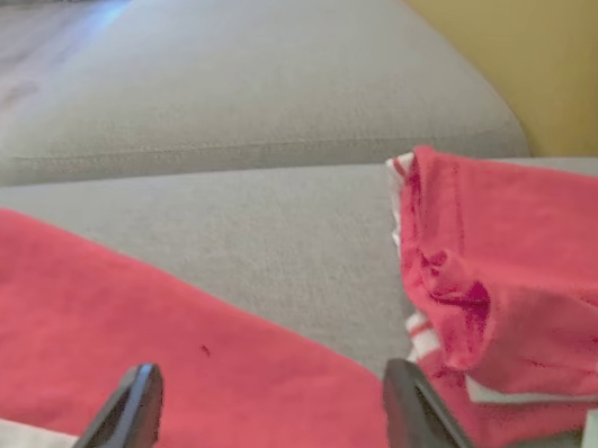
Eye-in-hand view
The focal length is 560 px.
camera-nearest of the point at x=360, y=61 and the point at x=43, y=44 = the point at x=360, y=61
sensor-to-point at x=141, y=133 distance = 549 millimeters
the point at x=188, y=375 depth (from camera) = 151 millimeters
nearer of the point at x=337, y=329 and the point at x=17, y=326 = the point at x=17, y=326
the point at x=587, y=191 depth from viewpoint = 247 millimeters
